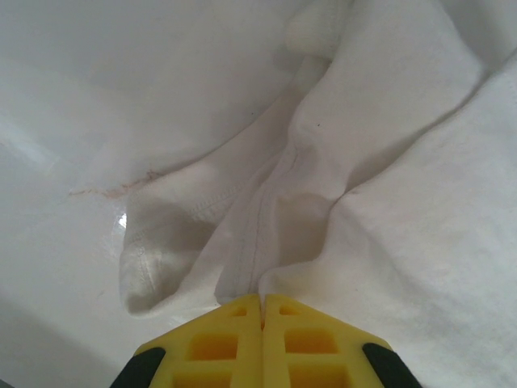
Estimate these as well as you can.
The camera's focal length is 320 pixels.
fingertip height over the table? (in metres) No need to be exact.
Around 0.06 m
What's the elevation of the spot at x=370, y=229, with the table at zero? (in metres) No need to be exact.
Around 0.03 m
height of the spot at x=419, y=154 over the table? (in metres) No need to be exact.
Around 0.02 m
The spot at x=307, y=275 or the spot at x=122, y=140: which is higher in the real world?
The spot at x=307, y=275
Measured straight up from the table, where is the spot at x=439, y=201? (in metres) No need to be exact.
Around 0.02 m
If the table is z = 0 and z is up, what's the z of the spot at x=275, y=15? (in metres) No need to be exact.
Around 0.00 m
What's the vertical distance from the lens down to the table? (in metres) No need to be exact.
Around 0.15 m
